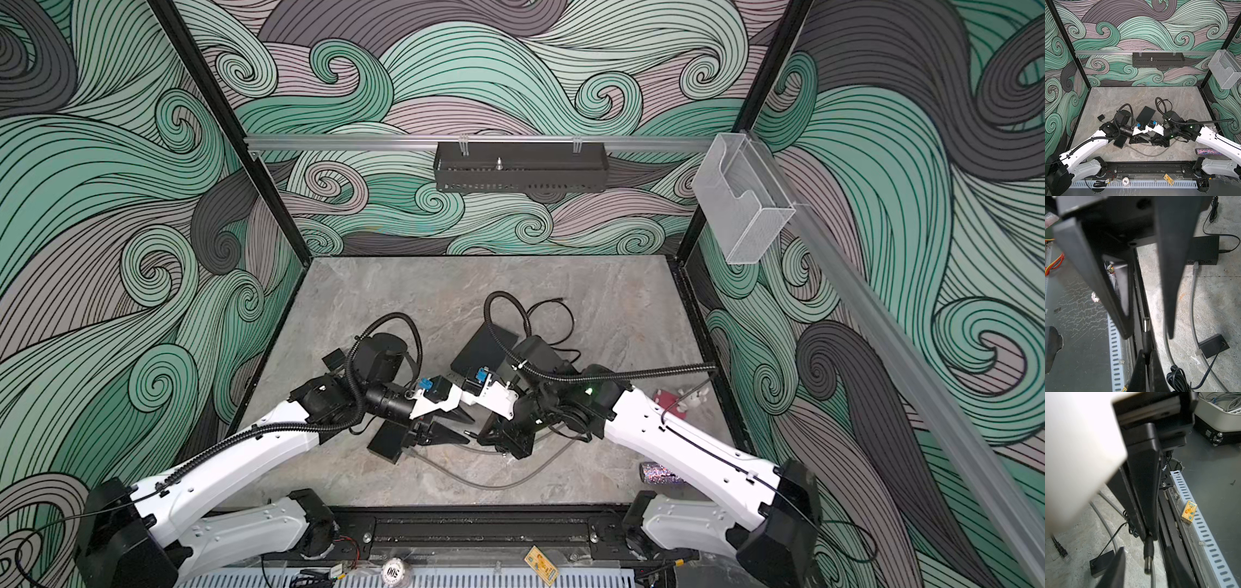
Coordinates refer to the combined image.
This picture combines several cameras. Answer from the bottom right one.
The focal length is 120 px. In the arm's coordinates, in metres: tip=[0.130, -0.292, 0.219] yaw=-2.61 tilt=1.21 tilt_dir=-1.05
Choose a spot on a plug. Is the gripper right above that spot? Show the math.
Plug: pixel (1148, 556)
Spot straight below the gripper: (1143, 552)
Offset right in the image ≈ 0.004 m
Offset up in the image ≈ -0.003 m
Image right, in the arm's axes = (cos(yaw), sin(yaw)) = (cos(-2.61), sin(-2.61)) = (-0.862, -0.507)
Image up, in the arm's axes = (-sin(yaw), cos(yaw)) = (0.507, -0.862)
Move = offset right × image right + offset up × image up = 0.004 × (-0.862, -0.507) + (-0.003) × (0.507, -0.862) = (-0.005, 0.001) m
New position = tip + move = (0.130, -0.292) + (-0.005, 0.001) = (0.125, -0.291) m
Length of the move = √((-0.005)² + 0.001²) = 0.005 m
Lined up (within 0.02 m)? 0.005 < 0.02, so yes
